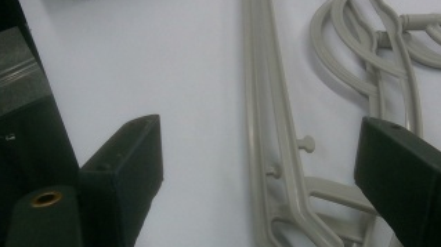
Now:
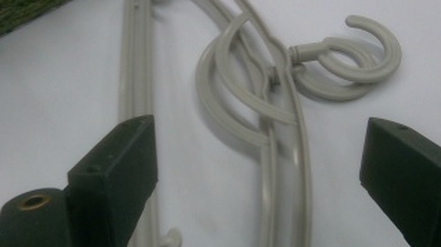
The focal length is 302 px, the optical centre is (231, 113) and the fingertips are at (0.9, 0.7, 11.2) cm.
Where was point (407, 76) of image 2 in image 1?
out of view
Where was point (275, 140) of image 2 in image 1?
[384, 90]
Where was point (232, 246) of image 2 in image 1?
[340, 166]
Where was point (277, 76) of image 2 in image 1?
[386, 38]
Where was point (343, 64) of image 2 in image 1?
out of view
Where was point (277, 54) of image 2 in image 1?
[387, 20]
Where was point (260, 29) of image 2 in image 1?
out of view
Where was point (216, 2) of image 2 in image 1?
out of view
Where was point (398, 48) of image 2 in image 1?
out of view
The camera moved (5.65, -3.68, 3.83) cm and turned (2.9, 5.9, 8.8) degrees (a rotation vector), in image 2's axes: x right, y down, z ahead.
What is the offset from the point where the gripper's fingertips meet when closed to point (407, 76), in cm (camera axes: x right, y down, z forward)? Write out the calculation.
Match in image 1: out of view, so can't triangulate
Depth ≈ 22.1 cm
Right of the camera = (x − centre x) × depth / focal length = (407 − 231) × 22.1 / 302 = 12.9 cm
Down from the camera = (y − centre y) × depth / focal length = (76 − 113) × 22.1 / 302 = -2.7 cm
From the fingertips = (right, down, depth) − fingertips = (12.9, -2.7, 22.1) − (0.9, 0.7, 11.2) = (12.0, -3.4, 10.9) cm
Between the fingers? no
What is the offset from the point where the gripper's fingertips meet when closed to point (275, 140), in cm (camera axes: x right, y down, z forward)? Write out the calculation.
Match in image 1: (384, 90)
Lens distortion: small
Without the rotation = (384, 90) rotated by (-2.9, -5.9, -8.8) degrees = (342, 86)
Shift in x = 342 − 275 = 67 px
Pixels from centre = 342 − 231 = 111 px
Depth = (focal length × move right − pixels from centre × move ahead) / shift = (302 × 5.65 − 111 × 3.83) / 67 = (1706.3 − 425.13) / 67 = 1281.17 / 67 = 19.1 cm
Right of the camera = (x − centre x) × depth / focal length = (275 − 231) × 19.1 / 302 = 2.8 cm
Down from the camera = (y − centre y) × depth / focal length = (140 − 113) × 19.1 / 302 = 1.7 cm
From the fingertips = (right, down, depth) − fingertips = (2.8, 1.7, 19.1) − (0.9, 0.7, 11.2) = (1.9, 1.0, 7.9) cm
Between the fingers? no
